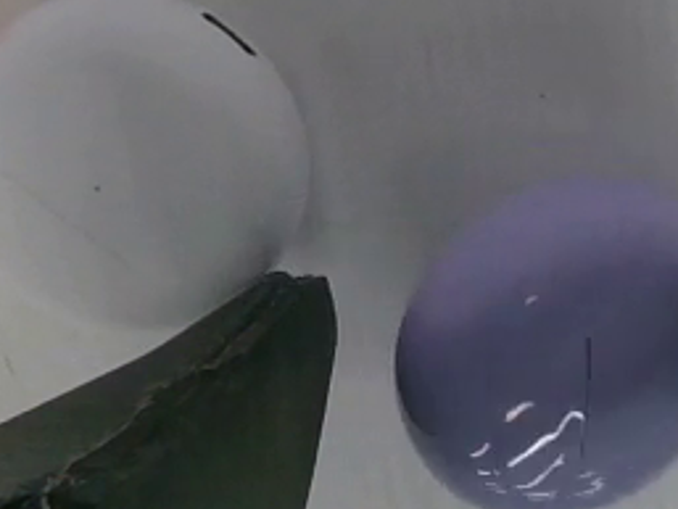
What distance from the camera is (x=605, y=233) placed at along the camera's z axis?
12.8 cm

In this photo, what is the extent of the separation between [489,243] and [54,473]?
2.60 inches

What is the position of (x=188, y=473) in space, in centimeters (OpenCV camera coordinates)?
(-1.3, 2.0, 10.1)

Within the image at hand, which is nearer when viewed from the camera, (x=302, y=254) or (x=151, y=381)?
(x=151, y=381)

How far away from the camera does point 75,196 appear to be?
15.2 cm

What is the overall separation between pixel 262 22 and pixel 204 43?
1.2 cm

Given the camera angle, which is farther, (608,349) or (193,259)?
(193,259)

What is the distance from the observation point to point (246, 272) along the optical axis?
0.523 ft

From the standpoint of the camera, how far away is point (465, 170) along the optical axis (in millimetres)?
151

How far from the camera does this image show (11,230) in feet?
0.514

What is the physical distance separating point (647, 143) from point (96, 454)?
0.292 feet

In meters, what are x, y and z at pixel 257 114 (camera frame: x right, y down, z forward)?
(-0.011, -0.019, 0.146)

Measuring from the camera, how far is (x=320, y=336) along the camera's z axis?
152 millimetres

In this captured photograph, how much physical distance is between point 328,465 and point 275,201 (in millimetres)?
49

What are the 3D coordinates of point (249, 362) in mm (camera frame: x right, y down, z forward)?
(-9, 12, 118)

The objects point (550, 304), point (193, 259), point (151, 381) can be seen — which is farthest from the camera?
point (193, 259)

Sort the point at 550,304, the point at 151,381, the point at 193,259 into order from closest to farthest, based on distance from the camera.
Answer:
the point at 151,381, the point at 550,304, the point at 193,259

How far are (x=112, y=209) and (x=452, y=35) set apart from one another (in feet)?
0.175

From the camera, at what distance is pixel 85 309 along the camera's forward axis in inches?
6.42

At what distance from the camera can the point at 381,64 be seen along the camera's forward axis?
149 millimetres

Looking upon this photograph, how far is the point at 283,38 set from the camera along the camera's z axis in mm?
151

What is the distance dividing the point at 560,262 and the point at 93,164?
66mm
